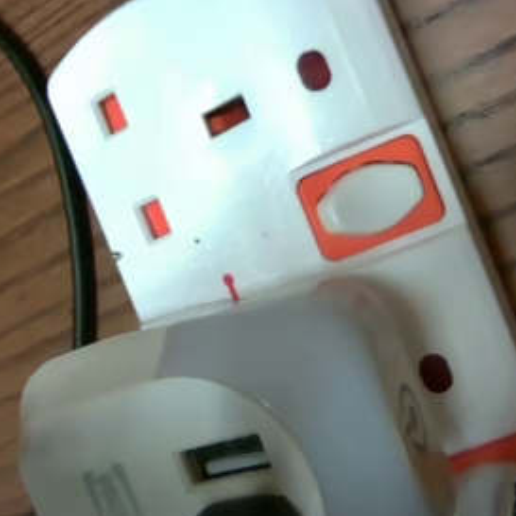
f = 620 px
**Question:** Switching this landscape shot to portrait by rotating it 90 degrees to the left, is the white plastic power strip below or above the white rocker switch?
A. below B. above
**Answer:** A

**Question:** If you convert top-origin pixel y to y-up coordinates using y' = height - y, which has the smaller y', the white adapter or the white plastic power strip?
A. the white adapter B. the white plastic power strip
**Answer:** A

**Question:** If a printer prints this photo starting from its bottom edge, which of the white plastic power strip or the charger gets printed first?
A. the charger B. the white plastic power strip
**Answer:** A

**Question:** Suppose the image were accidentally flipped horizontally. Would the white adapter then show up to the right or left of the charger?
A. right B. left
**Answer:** A

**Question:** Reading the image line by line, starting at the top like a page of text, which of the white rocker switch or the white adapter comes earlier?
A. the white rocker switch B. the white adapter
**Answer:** A

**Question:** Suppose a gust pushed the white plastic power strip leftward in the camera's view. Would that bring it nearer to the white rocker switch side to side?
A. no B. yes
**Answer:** A

